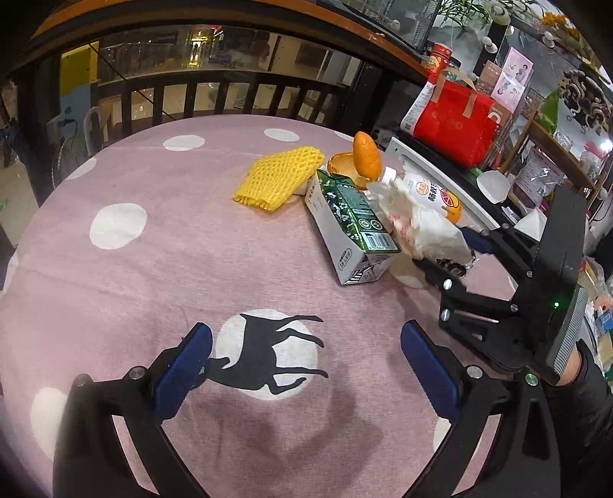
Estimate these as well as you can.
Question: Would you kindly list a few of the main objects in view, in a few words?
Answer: Yellow foam net, green and white carton, crumpled white tissue, red bag

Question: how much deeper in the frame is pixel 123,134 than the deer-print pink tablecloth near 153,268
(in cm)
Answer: 47.4 cm

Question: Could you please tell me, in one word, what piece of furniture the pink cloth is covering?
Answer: Table

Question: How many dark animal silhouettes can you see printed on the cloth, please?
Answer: One silhouette

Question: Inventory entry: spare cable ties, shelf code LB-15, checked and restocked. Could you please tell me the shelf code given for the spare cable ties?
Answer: LB-15

